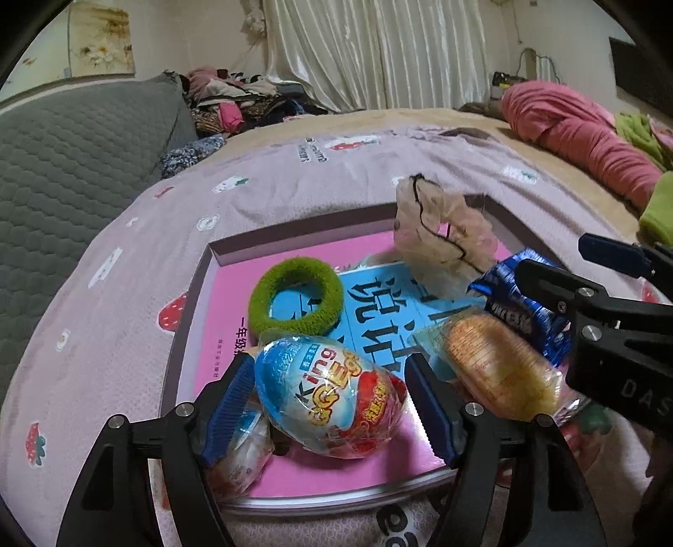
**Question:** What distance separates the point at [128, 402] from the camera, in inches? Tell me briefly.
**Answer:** Roughly 5.7 in from the viewpoint.

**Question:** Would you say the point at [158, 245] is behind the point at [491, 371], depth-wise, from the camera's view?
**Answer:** Yes.

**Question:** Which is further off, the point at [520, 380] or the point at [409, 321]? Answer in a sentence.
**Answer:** It's the point at [409, 321].

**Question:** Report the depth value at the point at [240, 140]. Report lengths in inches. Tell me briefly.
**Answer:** 39.4 in.

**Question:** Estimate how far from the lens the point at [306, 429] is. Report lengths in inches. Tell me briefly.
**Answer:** Roughly 3.7 in from the viewpoint.

